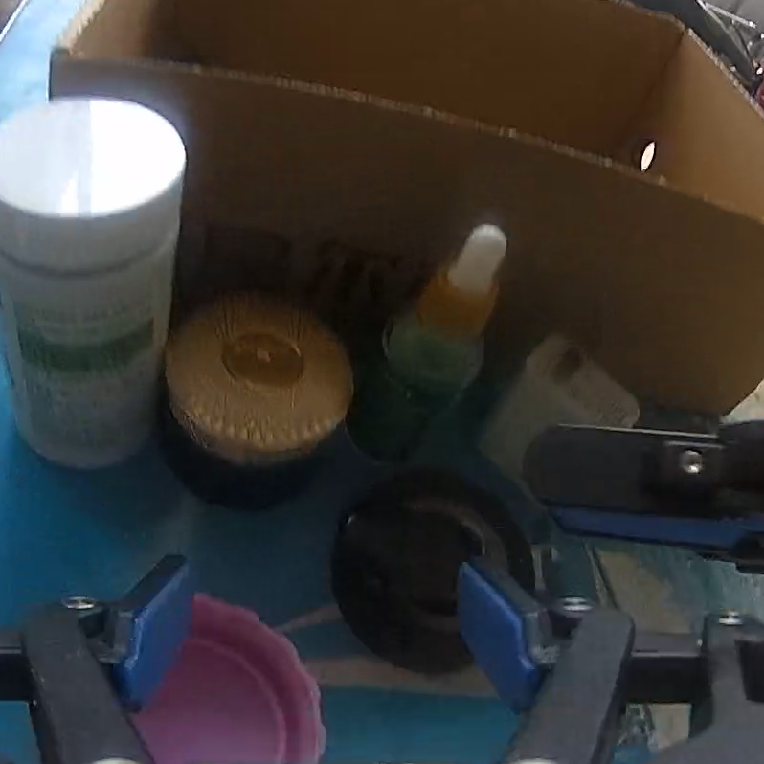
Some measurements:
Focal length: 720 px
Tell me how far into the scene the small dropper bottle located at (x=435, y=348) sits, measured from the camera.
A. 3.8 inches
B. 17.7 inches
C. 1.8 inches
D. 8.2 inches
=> D
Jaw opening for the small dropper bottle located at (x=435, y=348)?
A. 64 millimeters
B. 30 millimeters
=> B
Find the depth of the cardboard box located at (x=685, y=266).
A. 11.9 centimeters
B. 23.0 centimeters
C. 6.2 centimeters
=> B
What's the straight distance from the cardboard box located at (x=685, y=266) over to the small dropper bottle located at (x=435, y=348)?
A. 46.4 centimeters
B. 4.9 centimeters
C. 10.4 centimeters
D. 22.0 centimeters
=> C
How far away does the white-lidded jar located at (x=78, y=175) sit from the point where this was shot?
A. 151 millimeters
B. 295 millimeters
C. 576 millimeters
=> A
